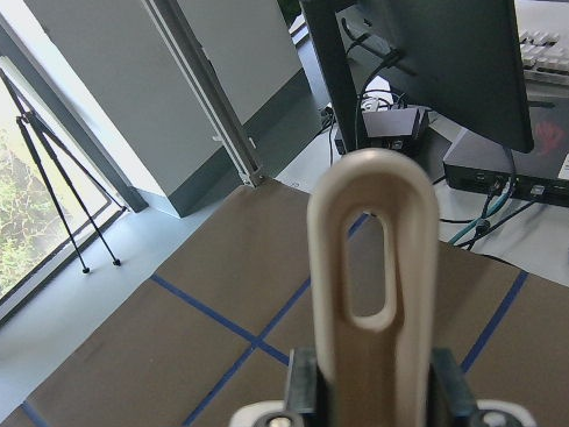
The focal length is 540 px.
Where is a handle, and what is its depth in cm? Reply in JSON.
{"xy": [374, 357], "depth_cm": 14.3}
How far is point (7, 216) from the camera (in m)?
2.013
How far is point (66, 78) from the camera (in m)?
1.776
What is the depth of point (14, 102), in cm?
182.0
